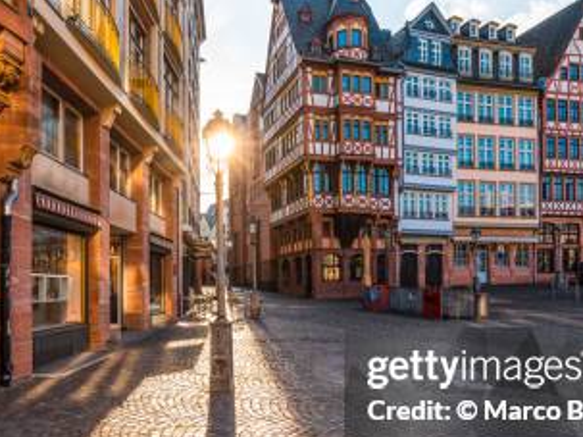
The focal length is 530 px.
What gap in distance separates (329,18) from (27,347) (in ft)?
106

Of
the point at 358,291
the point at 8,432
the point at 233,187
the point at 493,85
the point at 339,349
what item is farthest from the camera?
the point at 233,187

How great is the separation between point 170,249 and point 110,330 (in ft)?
23.0

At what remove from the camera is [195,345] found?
1231 cm

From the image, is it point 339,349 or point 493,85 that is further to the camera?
point 493,85

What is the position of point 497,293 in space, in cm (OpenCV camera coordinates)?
(1214, 460, 3265)

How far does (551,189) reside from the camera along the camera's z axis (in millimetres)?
42234

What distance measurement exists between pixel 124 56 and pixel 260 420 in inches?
376

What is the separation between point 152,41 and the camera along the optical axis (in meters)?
15.6

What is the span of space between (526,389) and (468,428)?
2.48 metres

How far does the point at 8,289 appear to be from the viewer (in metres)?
7.47

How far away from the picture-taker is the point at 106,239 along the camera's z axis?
1166cm

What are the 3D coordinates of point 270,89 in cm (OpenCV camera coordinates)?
(-185, -996, 4196)

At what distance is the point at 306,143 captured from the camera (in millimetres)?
33766

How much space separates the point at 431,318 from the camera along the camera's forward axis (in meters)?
19.2

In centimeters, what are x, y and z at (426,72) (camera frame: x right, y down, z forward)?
(908, -996, 3828)

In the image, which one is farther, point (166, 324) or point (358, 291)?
point (358, 291)

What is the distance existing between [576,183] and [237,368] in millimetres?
40735

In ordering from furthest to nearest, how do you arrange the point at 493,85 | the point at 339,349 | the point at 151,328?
the point at 493,85 → the point at 151,328 → the point at 339,349

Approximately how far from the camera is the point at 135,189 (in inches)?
599

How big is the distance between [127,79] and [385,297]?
14.7 m

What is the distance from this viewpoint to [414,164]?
3792 centimetres

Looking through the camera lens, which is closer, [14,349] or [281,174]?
[14,349]
